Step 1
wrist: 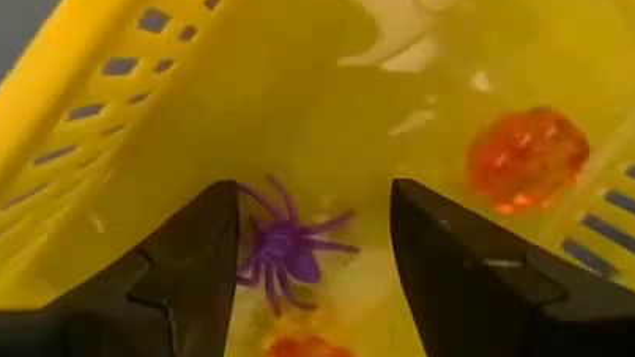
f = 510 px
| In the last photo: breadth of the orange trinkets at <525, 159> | 23mm. |
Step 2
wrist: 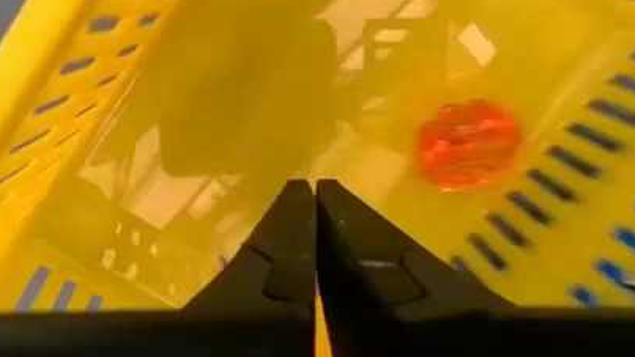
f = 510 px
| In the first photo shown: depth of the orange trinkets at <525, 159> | 106mm. |
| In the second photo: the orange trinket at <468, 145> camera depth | 119mm. |
